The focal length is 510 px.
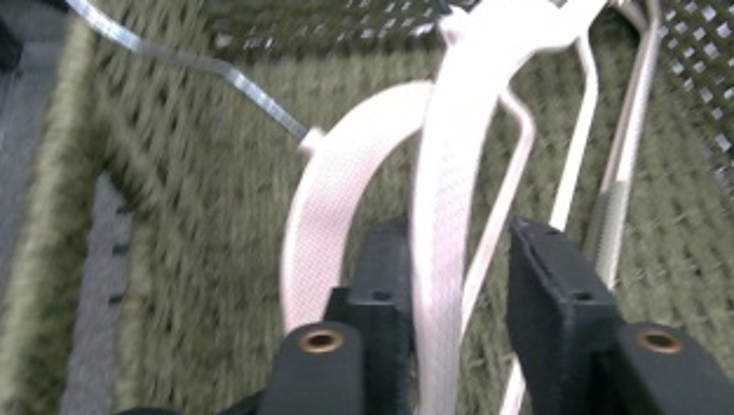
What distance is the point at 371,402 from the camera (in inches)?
3.05

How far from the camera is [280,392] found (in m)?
0.062

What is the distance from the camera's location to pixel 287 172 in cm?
24.7

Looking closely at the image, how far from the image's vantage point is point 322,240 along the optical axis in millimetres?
134

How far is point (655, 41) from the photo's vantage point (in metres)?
0.275

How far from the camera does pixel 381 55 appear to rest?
0.934 ft

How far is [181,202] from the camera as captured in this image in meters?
0.189

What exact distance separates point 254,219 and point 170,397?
0.316 feet

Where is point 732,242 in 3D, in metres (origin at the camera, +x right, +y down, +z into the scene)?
(0.172, 0.016, 0.224)

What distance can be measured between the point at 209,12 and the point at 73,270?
197 millimetres

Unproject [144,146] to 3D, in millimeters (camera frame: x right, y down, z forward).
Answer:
(-65, -18, 155)

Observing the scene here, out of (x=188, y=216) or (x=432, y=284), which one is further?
(x=188, y=216)

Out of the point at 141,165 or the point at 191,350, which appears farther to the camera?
the point at 191,350

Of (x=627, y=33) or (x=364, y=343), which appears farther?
(x=627, y=33)

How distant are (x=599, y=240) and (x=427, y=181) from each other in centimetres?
16.0

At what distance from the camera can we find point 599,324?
7.1cm

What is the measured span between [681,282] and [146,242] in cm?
21.3

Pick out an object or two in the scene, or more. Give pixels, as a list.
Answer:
- cream hanger (446, 209)
